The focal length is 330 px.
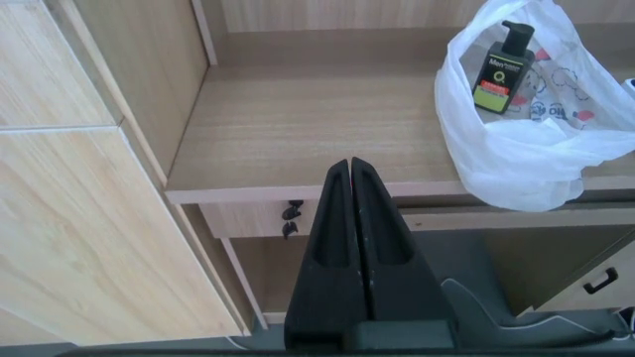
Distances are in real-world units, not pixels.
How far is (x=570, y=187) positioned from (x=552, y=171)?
51 millimetres

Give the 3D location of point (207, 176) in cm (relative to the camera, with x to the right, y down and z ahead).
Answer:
(-15.7, -1.7, 45.4)

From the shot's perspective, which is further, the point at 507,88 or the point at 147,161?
the point at 507,88

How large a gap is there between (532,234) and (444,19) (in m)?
0.635

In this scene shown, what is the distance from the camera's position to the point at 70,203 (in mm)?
435

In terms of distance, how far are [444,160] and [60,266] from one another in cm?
66.4

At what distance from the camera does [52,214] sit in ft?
1.469

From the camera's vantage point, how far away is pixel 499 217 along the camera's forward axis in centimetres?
56.5

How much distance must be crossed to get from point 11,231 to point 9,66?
0.301m

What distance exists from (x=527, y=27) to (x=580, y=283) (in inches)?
25.90

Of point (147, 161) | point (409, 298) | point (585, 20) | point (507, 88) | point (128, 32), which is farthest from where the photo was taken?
point (585, 20)

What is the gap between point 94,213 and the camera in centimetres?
45.5

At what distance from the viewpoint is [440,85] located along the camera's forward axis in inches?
18.00

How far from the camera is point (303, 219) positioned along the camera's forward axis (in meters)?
0.512

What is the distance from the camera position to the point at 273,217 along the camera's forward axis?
0.512m

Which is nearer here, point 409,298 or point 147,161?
point 409,298

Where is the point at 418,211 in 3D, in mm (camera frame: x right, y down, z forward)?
(168, 40, 547)

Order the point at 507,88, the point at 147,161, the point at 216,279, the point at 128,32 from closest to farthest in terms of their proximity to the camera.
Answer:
the point at 128,32
the point at 147,161
the point at 507,88
the point at 216,279

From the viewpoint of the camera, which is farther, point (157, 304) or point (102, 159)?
point (157, 304)

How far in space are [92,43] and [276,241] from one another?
0.776 metres

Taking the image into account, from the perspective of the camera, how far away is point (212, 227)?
1.719 ft

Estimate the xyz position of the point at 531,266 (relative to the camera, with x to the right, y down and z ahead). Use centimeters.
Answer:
(60.5, 22.1, 91.8)

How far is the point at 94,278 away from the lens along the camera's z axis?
1.951 feet
